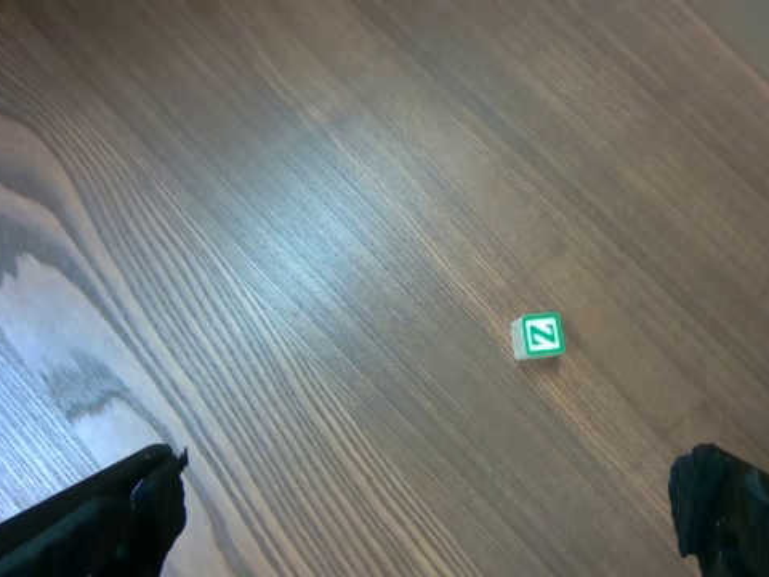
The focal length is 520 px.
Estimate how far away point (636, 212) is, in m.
0.454
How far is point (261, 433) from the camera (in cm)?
37.1
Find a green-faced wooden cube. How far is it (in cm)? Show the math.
Pixel: (539, 337)
Endpoints: (513, 339), (562, 332)
Apparent size = √((562 - 513)² + (339 - 332)²) = 49 px
Actual size ≈ 3.6 cm
Distance from the camera = focal length · actual size / apparent size = 520 · 3.6 / 49 = 38.2 cm
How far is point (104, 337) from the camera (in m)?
0.375
